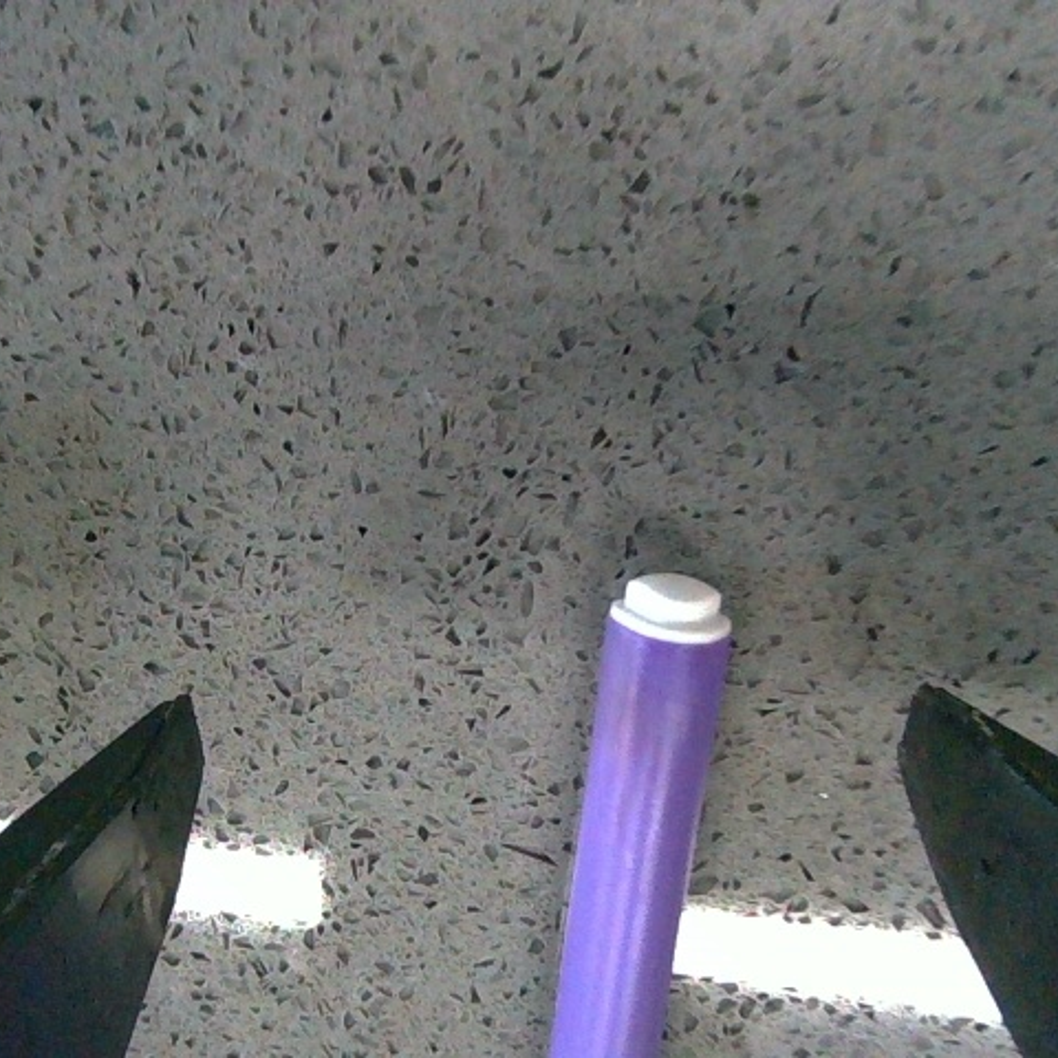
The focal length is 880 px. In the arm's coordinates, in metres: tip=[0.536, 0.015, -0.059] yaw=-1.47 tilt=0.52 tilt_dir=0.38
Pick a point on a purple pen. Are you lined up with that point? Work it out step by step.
Purple pen: pixel (642, 840)
Spot straight below the gripper: (543, 694)
Offset right in the picture ≈ 0.013 m
Offset up in the picture ≈ -0.017 m
Picture right, in the arm's axes = (cos(yaw), sin(yaw)) = (cos(-1.47), sin(-1.47)) = (0.101, -0.995)
Picture up, in the arm's axes = (-sin(yaw), cos(yaw)) = (0.995, 0.101)
Move = offset right * picture right + offset up * picture up = 0.013 * (0.101, -0.995) + (-0.017) * (0.995, 0.101) = (-0.016, -0.015) m
Goal = tip + move = (0.536, 0.015) + (-0.016, -0.015) = (0.520, 0.000) m
Distance to move = sqrt((-0.016)^2 + (-0.015)^2) = 0.022 m
Lined up (within 0.02 m)? 0.022 >= 0.02, so no
